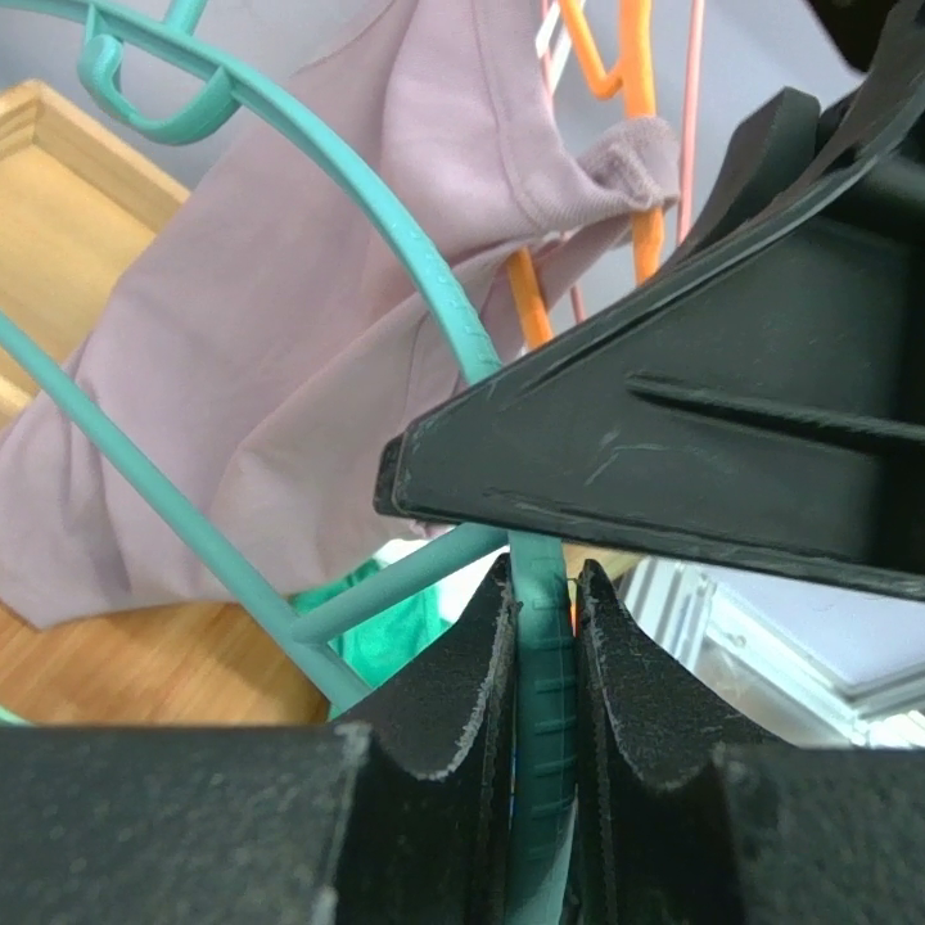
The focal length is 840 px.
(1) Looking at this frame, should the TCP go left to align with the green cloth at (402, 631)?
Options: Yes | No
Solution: Yes
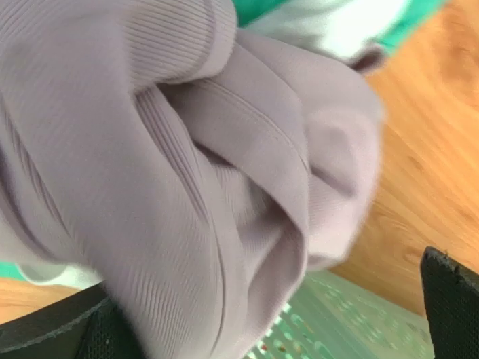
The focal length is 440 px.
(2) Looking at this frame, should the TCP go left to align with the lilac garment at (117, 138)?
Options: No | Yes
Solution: Yes
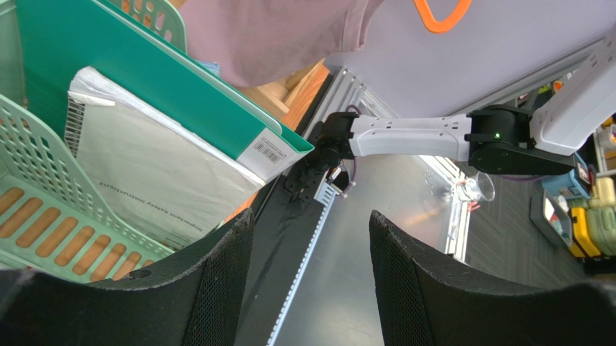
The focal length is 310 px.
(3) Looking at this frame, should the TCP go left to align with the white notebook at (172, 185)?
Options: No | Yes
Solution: Yes
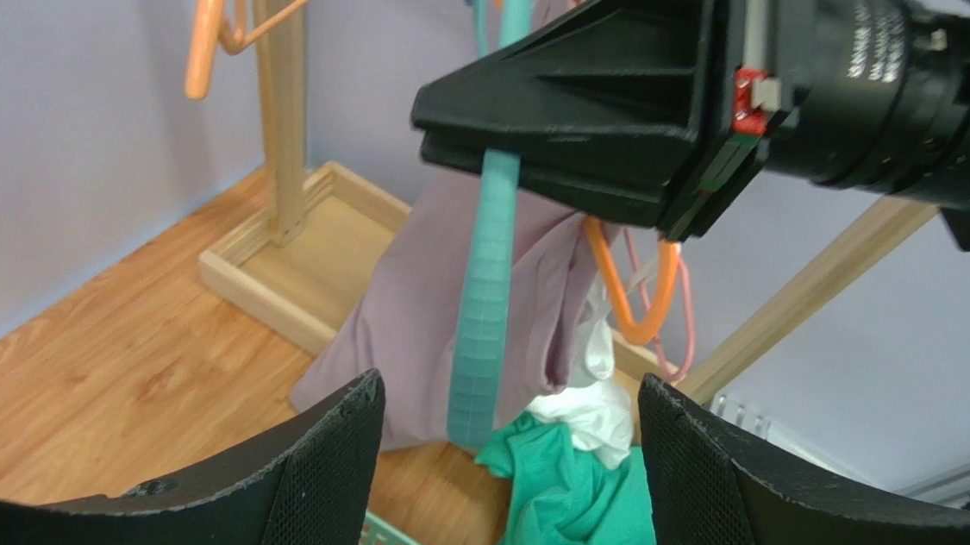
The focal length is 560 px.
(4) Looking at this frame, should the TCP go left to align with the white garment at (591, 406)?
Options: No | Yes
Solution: No
